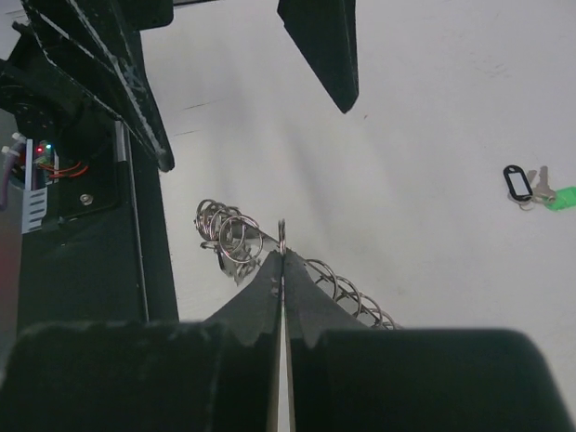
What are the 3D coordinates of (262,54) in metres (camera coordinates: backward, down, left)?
(-0.527, -0.235, 0.037)

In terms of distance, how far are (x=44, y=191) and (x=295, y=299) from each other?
0.464 meters

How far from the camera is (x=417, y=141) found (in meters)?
0.449

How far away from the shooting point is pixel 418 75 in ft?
1.623

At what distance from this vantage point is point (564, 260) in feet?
1.242

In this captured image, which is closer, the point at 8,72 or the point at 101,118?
the point at 8,72

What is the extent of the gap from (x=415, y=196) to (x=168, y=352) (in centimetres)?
41.9

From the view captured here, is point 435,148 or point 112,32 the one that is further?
point 435,148

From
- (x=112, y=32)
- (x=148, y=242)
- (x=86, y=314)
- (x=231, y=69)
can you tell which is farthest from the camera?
(x=231, y=69)

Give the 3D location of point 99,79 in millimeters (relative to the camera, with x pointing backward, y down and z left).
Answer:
(-153, -58, 80)

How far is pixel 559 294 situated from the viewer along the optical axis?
0.364 meters

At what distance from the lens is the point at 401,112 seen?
1.540 ft

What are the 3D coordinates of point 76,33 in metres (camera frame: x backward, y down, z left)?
(-0.138, -0.070, 0.081)

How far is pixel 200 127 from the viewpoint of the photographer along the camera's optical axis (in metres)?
0.476

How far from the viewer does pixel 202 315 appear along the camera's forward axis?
37.3cm

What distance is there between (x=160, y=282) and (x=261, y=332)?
347mm

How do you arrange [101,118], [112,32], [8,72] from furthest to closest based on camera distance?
[101,118] → [8,72] → [112,32]

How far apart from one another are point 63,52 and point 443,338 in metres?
0.184

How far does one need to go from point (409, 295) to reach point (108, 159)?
15.29 inches

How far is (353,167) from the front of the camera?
438 mm

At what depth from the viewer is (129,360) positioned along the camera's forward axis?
0.103 feet

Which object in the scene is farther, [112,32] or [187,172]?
[187,172]

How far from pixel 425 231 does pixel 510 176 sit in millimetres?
127
